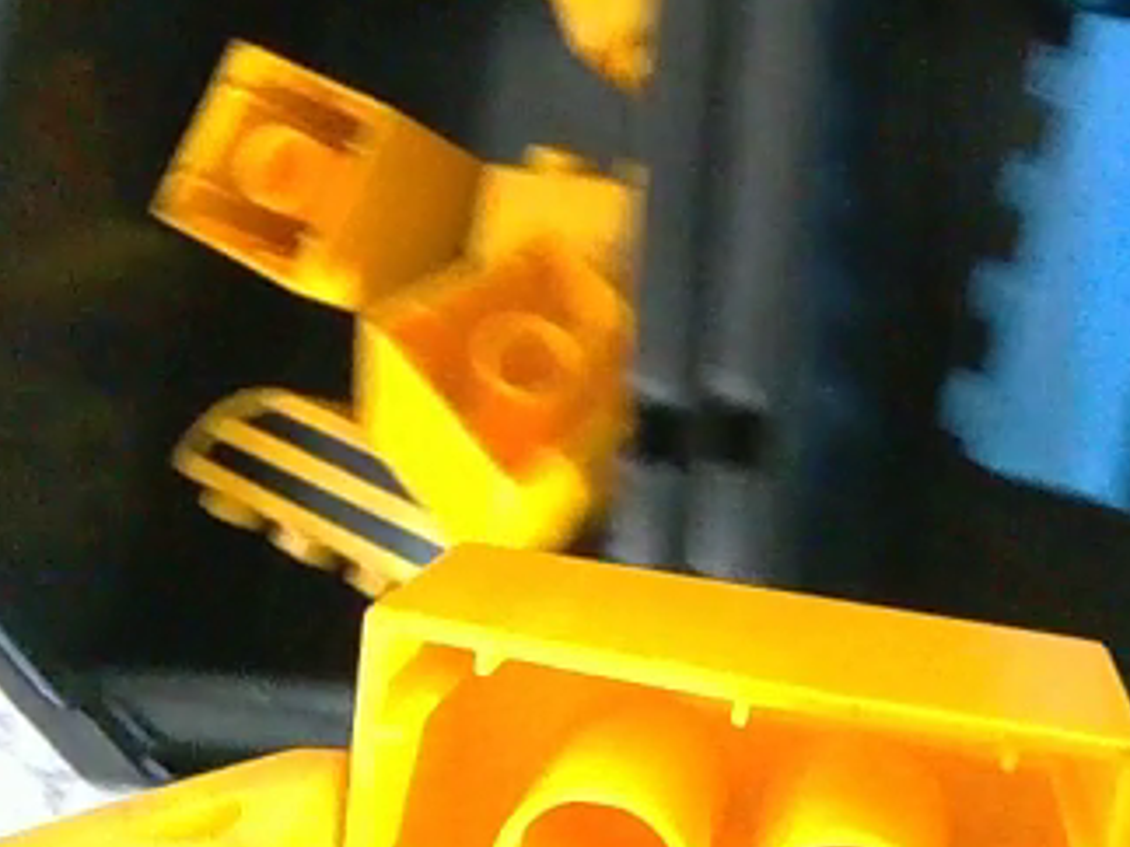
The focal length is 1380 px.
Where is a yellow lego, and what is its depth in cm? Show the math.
Location: (309, 180)
Edge pixels: (190, 124), (453, 255)
Size in the image = sqrt((453 - 190)^2 + (255 - 124)^2) = 294 px
Real size: about 4.7 cm
Depth = focal length * real size / size in the image = 1380 * 4.7 / 294 = 22.1 cm
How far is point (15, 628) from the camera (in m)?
0.198
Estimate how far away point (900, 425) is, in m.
0.185
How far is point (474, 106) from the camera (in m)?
0.257
